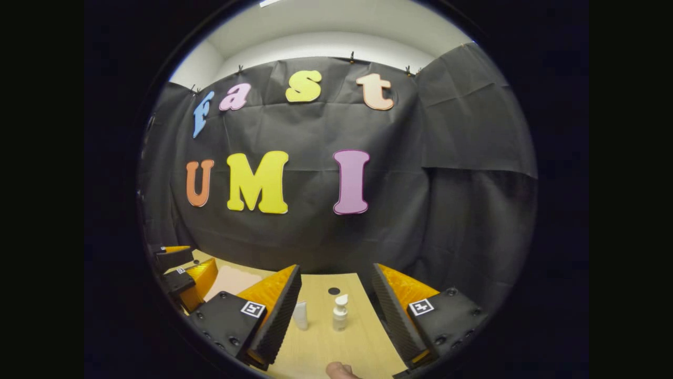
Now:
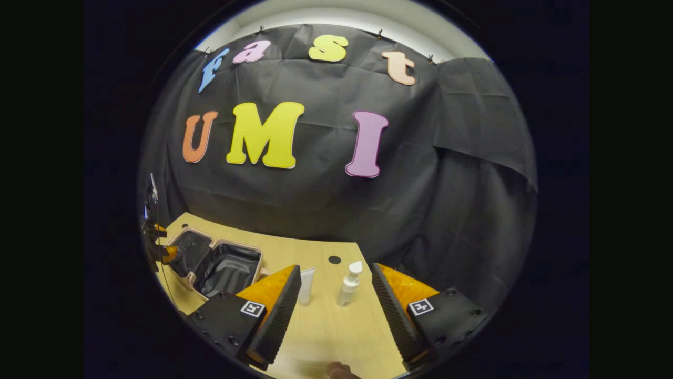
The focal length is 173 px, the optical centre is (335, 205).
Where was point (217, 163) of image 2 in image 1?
[220, 209]
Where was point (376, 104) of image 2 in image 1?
[356, 138]
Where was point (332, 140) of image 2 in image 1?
[317, 183]
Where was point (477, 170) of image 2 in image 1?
[469, 182]
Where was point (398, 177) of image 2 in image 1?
[389, 206]
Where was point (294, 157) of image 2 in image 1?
[286, 202]
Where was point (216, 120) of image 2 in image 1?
[213, 168]
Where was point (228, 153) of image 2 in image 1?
[228, 200]
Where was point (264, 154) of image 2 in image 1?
[259, 201]
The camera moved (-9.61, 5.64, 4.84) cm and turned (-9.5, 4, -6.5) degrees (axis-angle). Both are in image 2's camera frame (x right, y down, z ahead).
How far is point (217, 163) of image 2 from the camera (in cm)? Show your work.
In image 1: (220, 209)
Lens distortion: too large to triangulate
Depth ≈ 68.1 cm
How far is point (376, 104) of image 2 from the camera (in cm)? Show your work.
In image 1: (356, 138)
Lens distortion: too large to triangulate
Depth ≈ 64.9 cm
